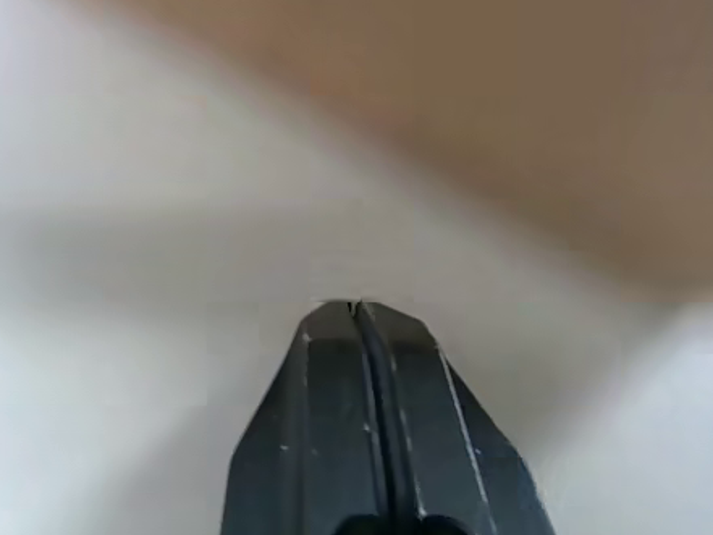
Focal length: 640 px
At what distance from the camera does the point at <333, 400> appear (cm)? 7 centimetres
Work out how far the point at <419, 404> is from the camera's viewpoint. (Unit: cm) 7 centimetres
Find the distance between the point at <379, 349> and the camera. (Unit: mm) 73 millimetres
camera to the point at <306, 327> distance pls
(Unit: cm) 8 centimetres
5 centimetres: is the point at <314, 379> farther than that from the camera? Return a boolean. True
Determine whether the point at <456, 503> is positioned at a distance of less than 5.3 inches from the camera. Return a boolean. True
